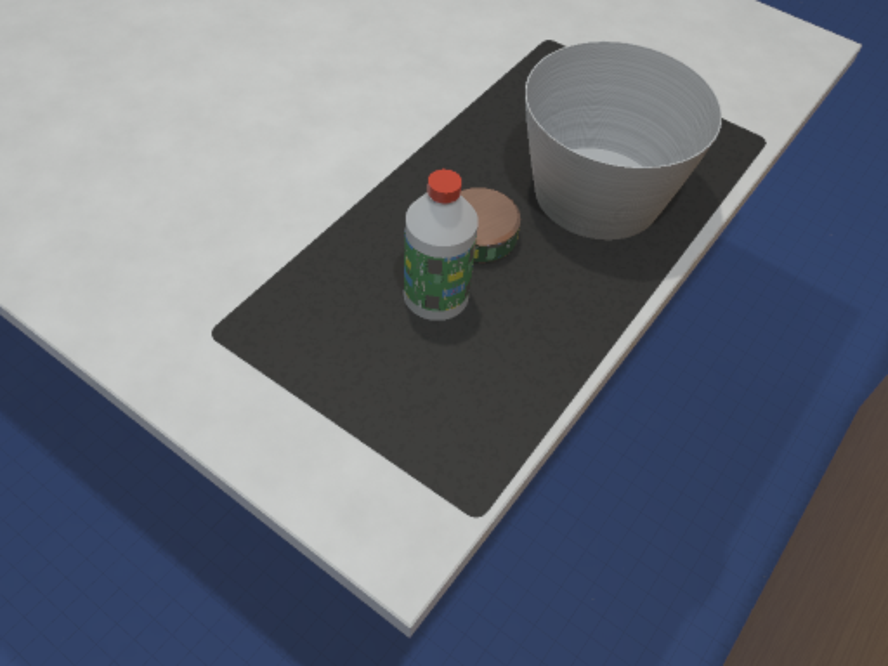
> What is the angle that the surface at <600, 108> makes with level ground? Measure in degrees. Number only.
77
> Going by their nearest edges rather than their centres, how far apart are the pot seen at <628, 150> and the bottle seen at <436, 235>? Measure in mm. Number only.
111
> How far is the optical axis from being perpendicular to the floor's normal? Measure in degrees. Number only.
53
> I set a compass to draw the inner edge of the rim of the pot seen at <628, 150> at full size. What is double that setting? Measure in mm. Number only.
201
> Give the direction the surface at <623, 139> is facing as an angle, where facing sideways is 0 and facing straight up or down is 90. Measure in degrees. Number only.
14
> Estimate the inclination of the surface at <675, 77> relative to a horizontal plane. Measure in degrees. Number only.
80
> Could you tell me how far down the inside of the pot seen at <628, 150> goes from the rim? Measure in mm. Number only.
128
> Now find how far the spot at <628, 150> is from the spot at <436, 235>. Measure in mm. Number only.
357
